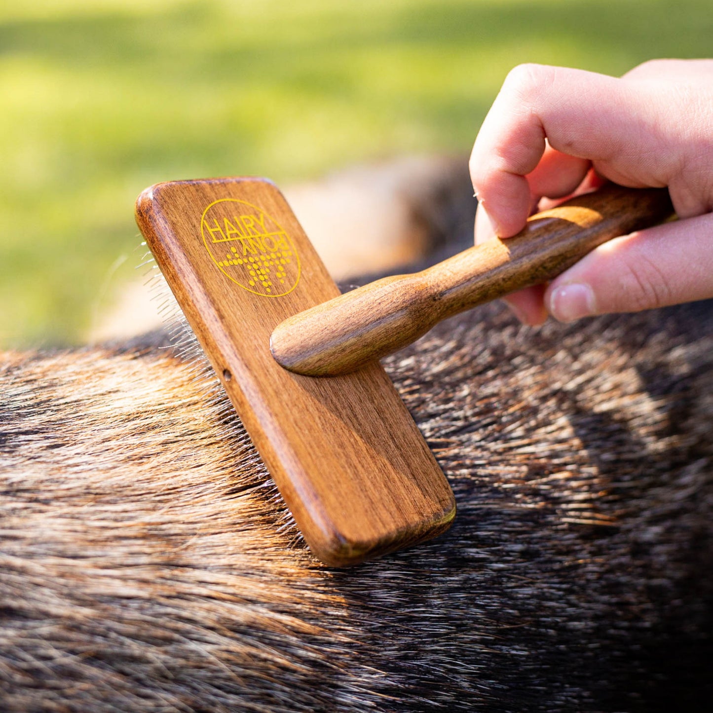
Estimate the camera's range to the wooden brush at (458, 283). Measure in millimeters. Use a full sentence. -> The range from the camera to the wooden brush at (458, 283) is 317 millimeters.
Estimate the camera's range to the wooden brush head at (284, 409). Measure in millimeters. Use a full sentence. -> The range from the camera to the wooden brush head at (284, 409) is 289 millimeters.
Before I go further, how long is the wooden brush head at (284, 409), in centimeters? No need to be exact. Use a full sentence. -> In the real world, the longest dimension of the wooden brush head at (284, 409) is about 12 centimeters.
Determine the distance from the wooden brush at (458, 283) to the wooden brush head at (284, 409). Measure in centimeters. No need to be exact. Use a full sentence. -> The distance separating the wooden brush at (458, 283) and the wooden brush head at (284, 409) is roughly 7 centimeters.
